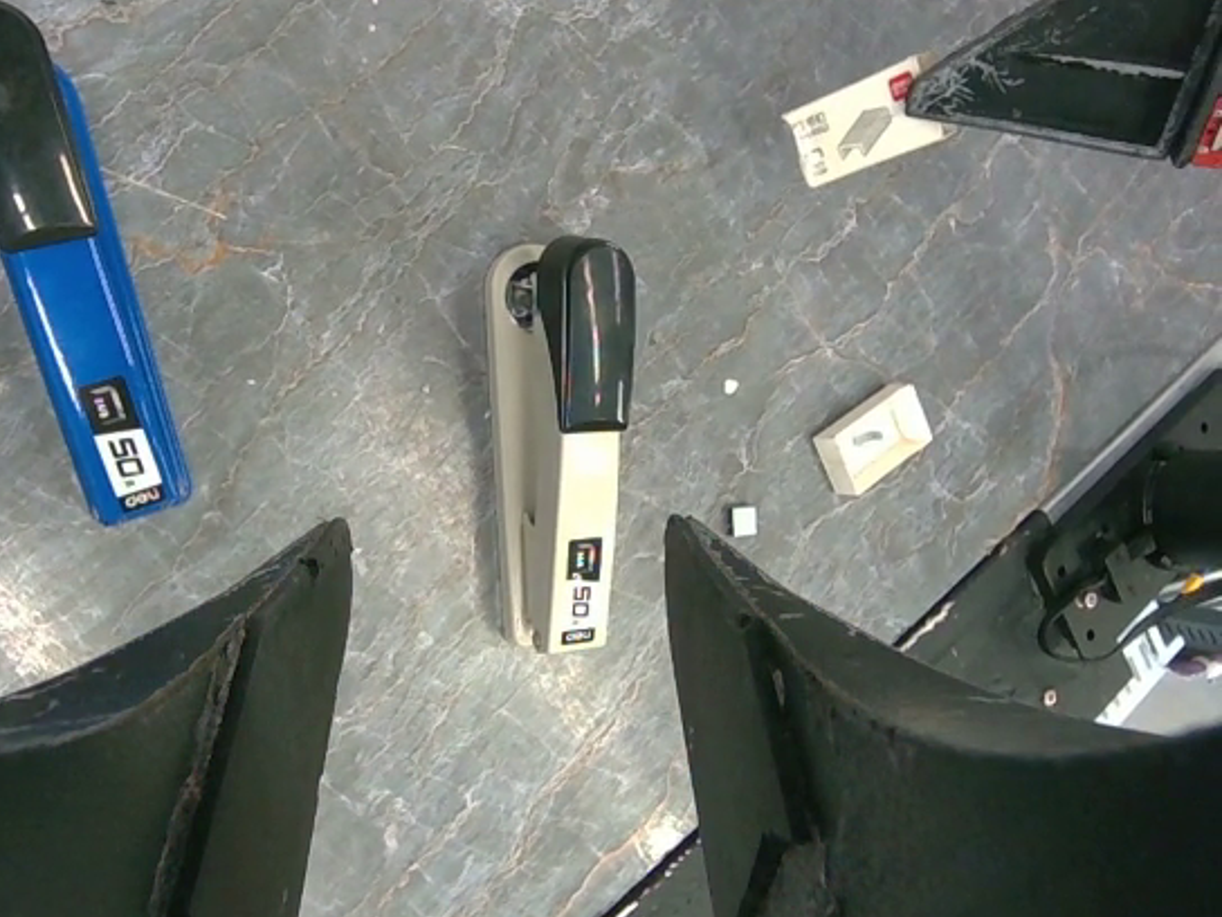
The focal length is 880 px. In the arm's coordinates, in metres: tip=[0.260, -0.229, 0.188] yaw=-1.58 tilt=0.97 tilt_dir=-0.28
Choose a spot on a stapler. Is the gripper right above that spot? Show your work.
Stapler: at (560, 306)
Where the gripper would land: (325, 503)
Offset right in the picture ≈ 0.065 m
Offset up in the picture ≈ 0.065 m
Picture right, in the arm's axes = (cos(yaw), sin(yaw)) = (cos(-1.58), sin(-1.58)) = (-0.009, -1.000)
Picture up, in the arm's axes = (-sin(yaw), cos(yaw)) = (1.000, -0.009)
Move = offset right × picture right + offset up × picture up = 0.065 × (-0.009, -1.000) + 0.065 × (1.000, -0.009) = (0.064, -0.066) m
Target = tip + move = (0.260, -0.229) + (0.064, -0.066) = (0.324, -0.295) m
Length of the move = √(0.064² + (-0.066)²) = 0.092 m
Lined up (within 0.02 m)? 0.092 ≥ 0.02, so no
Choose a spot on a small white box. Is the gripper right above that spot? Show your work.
Small white box: at (859, 448)
Where the gripper would land: (325, 503)
Offset right in the picture ≈ 0.233 m
Offset up in the picture ≈ 0.021 m
Picture right, in the arm's axes = (cos(yaw), sin(yaw)) = (cos(-1.58), sin(-1.58)) = (-0.009, -1.000)
Picture up, in the arm's axes = (-sin(yaw), cos(yaw)) = (1.000, -0.009)
Move = offset right × picture right + offset up × picture up = 0.233 × (-0.009, -1.000) + 0.021 × (1.000, -0.009) = (0.019, -0.233) m
Target = tip + move = (0.260, -0.229) + (0.019, -0.233) = (0.279, -0.462) m
Length of the move = √(0.019² + (-0.233)²) = 0.234 m
Lined up (within 0.02 m)? 0.234 ≥ 0.02, so no
